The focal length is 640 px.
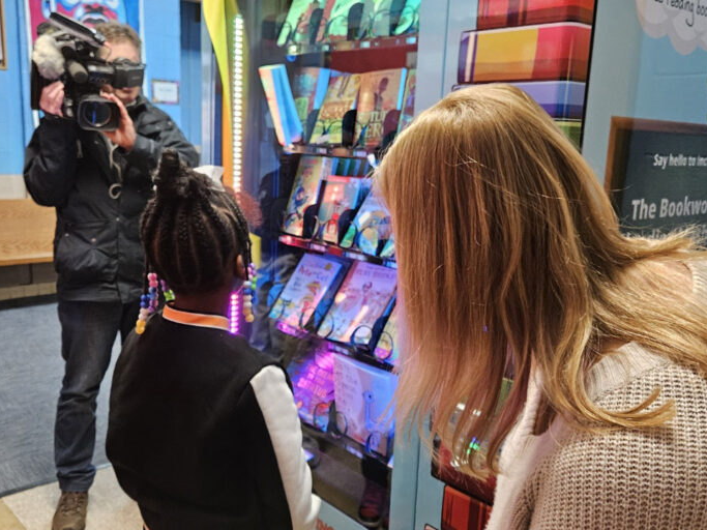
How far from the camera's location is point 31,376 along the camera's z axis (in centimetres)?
399

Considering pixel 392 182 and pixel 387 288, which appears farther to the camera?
pixel 387 288

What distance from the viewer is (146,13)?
616cm

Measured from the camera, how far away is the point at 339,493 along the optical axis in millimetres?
2326

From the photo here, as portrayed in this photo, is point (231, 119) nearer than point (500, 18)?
No

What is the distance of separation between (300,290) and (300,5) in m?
1.06

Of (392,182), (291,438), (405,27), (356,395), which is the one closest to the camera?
(392,182)

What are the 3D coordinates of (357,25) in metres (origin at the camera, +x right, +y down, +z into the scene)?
(0.01, -0.77, 2.04)

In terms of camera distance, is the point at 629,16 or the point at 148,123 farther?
the point at 148,123

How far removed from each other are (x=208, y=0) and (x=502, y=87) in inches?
73.9

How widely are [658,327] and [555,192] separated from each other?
0.21 meters

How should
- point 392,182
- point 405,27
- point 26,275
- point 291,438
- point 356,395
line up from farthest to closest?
point 26,275 → point 356,395 → point 405,27 → point 291,438 → point 392,182

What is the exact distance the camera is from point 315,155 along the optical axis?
2.49 meters

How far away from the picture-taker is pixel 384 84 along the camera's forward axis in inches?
86.0

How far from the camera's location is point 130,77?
236cm

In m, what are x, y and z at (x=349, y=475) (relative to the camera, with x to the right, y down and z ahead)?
(-0.02, 0.79, 2.38)

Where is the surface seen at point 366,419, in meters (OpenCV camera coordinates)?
(0.05, 0.54, 2.21)

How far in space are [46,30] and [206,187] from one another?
4.55 feet

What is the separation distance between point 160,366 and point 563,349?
936 mm

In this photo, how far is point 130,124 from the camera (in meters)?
2.34

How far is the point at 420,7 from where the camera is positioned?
166 centimetres

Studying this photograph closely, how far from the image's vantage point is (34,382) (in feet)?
12.8

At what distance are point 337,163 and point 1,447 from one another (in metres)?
2.19
